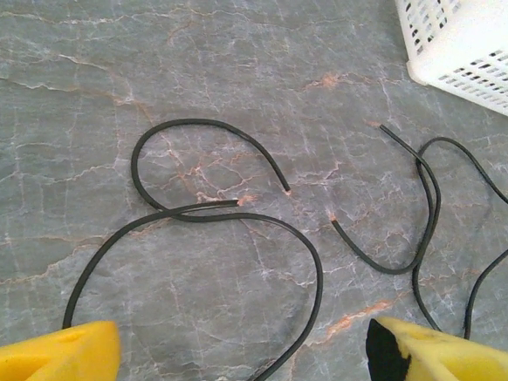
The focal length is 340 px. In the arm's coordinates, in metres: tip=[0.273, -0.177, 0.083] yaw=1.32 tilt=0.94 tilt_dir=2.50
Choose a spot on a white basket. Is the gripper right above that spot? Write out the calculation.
White basket: pixel (463, 43)
Spot straight below the gripper: (168, 342)
Offset right in the image ~ 0.193 m
Offset up in the image ~ 0.213 m
Image right, in the arm's axes = (cos(yaw), sin(yaw)) = (cos(1.32), sin(1.32)) = (0.248, 0.969)
Image up, in the arm's axes = (-sin(yaw), cos(yaw)) = (-0.969, 0.248)
Move = offset right * image right + offset up * image up = 0.193 * (0.248, 0.969) + 0.213 * (-0.969, 0.248) = (-0.159, 0.240) m
New position = tip + move = (0.273, -0.177) + (-0.159, 0.240) = (0.114, 0.063) m
Distance to move = sqrt((-0.159)**2 + 0.240**2) = 0.288 m
Lined up (within 0.02 m)? 0.288 >= 0.02, so no
